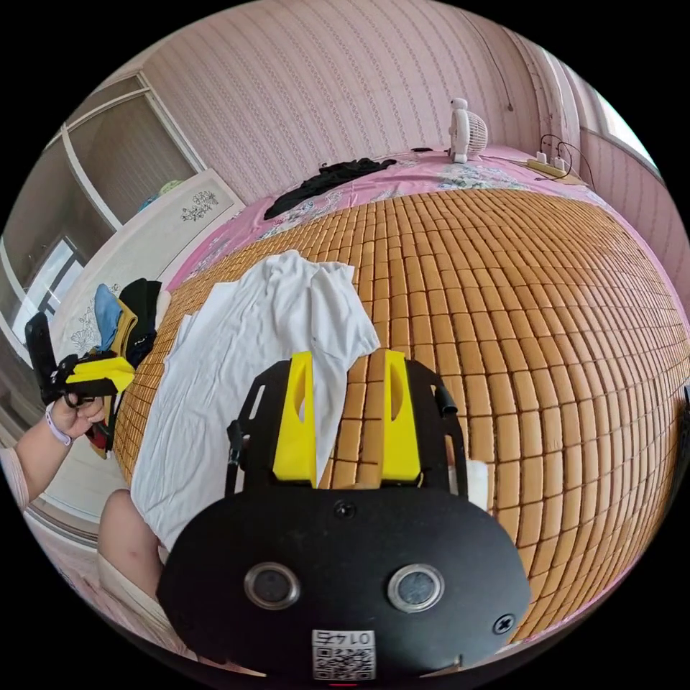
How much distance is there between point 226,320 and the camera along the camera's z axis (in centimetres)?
41.4

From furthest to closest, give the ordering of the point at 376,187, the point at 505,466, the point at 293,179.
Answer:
the point at 293,179, the point at 376,187, the point at 505,466

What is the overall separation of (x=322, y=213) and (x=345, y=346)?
1.894 ft

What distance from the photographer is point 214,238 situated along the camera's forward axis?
3.957 ft

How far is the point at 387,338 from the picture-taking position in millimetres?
245

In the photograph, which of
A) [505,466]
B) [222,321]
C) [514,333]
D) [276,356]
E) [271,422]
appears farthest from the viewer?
[222,321]

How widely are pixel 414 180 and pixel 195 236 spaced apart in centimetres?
150.4

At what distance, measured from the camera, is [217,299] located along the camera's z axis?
0.475 m

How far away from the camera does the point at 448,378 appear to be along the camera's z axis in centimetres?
19.3

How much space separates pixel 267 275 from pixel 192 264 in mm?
1096

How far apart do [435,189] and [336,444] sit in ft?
2.284

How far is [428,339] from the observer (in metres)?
0.223

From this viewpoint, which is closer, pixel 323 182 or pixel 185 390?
pixel 185 390

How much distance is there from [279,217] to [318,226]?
0.390 metres

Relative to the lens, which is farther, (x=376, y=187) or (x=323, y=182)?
(x=323, y=182)

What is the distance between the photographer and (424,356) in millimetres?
215

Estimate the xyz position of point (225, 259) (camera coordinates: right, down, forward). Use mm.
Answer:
(-510, -389, 717)

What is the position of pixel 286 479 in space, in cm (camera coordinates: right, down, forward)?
(-1.9, 4.1, 5.6)

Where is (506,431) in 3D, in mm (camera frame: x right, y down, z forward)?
(149, 74, 144)

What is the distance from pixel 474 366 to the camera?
0.187 m

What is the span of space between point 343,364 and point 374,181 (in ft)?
2.679

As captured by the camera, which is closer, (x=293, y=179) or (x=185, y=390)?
(x=185, y=390)

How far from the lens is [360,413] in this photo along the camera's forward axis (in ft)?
0.676
